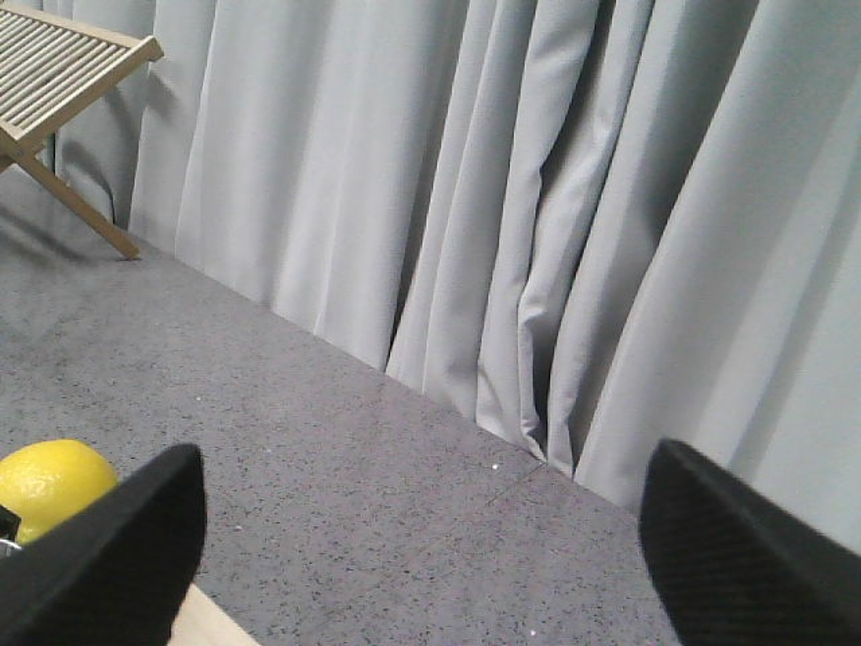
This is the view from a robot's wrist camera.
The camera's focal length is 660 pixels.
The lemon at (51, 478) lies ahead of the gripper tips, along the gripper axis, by 18.3 cm.
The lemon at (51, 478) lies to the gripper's left.
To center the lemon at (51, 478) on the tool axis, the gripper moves 18.8 cm left and 12.3 cm down.
